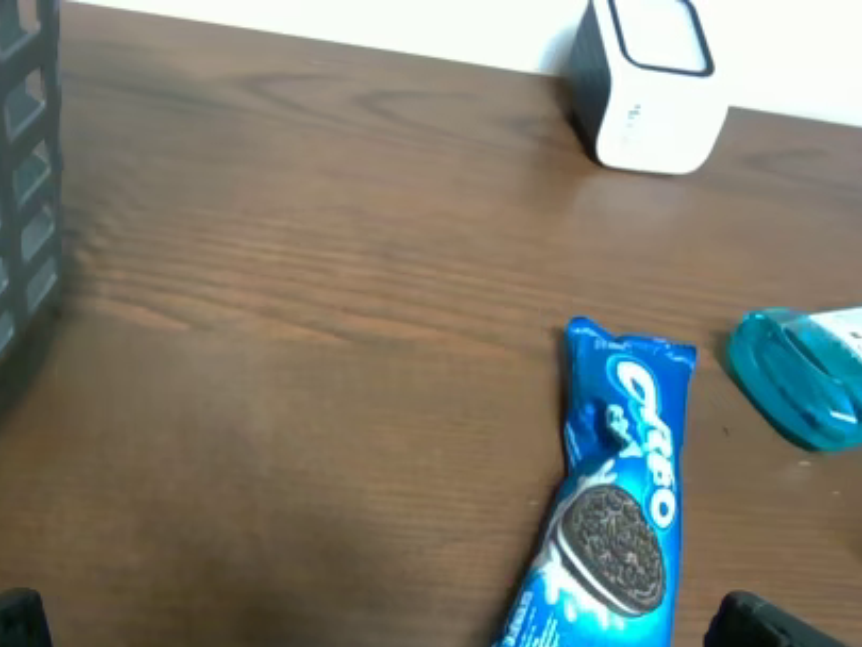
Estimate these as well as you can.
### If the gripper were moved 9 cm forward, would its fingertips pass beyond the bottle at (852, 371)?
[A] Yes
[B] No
B

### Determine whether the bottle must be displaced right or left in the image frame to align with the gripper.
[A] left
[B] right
A

